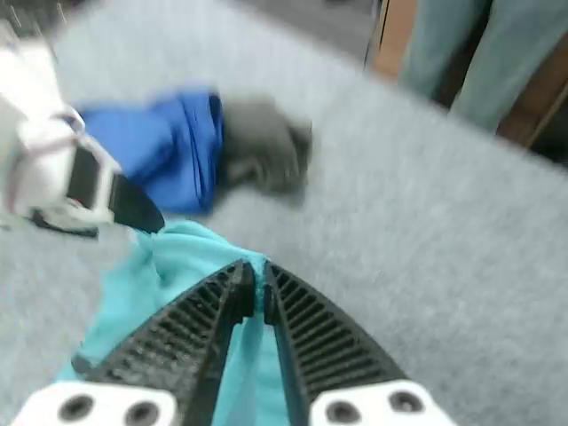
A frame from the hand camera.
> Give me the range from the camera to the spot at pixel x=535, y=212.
~37 centimeters
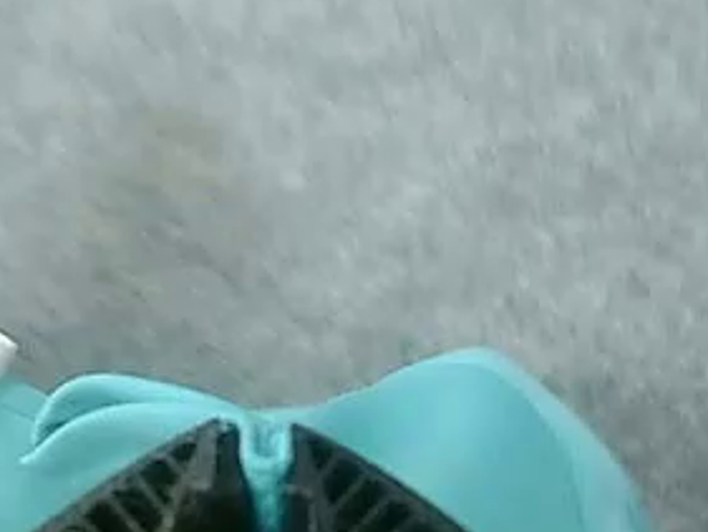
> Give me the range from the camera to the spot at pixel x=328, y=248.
~33 centimeters
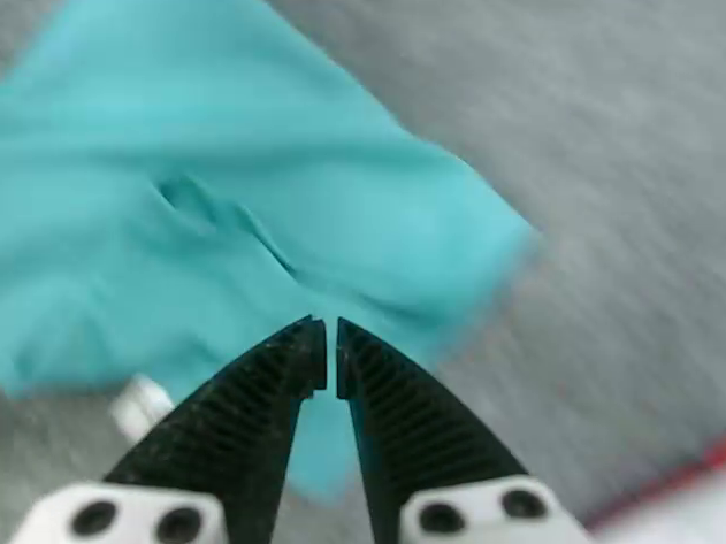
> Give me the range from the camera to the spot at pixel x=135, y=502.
~7 centimeters
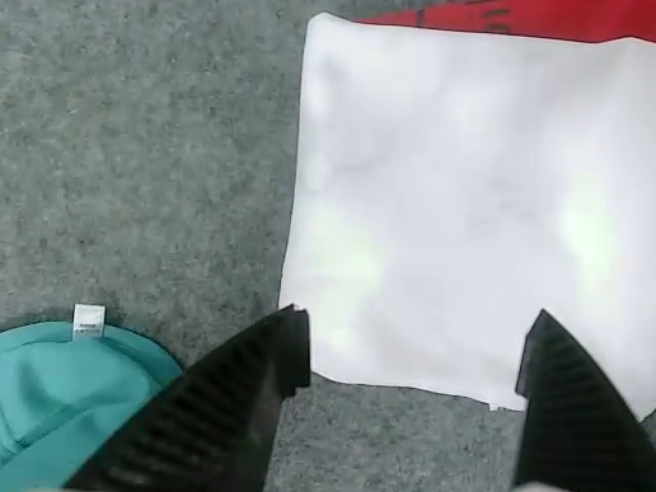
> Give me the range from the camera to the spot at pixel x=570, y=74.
~21 centimeters
